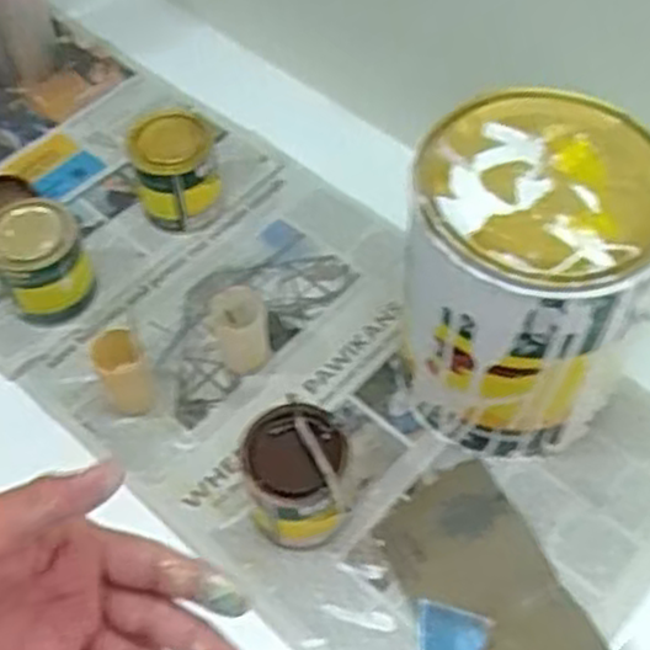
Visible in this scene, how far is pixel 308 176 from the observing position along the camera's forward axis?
0.809 meters

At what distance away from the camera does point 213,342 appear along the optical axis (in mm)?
725

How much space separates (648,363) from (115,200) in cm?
46.5

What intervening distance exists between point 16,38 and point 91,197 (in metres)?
0.172

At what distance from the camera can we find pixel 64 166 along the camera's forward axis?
824 millimetres

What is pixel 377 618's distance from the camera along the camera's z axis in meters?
0.599

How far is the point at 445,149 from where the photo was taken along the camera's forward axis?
548 millimetres

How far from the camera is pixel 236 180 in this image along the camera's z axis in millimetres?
805

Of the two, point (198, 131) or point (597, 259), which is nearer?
point (597, 259)

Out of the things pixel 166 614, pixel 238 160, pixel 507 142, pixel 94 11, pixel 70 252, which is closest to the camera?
pixel 166 614

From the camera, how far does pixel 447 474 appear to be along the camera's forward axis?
651 mm

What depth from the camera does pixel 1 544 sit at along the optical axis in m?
0.368

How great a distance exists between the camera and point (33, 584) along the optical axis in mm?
407

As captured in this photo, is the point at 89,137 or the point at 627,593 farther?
the point at 89,137

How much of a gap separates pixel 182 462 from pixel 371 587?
6.41 inches

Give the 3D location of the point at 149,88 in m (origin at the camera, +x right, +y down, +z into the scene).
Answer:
(-0.168, -0.227, 0.872)

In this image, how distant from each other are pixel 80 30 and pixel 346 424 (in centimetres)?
50.8

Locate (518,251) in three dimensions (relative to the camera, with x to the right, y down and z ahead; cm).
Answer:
(10.9, -4.1, 50.9)

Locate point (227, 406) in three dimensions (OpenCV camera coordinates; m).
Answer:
(-0.073, 0.061, 0.689)

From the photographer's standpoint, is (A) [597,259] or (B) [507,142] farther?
(B) [507,142]

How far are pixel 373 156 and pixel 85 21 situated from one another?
1.073ft

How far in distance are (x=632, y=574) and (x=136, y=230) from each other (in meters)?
0.475

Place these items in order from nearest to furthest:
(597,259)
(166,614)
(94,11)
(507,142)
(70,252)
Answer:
(166,614), (597,259), (507,142), (70,252), (94,11)
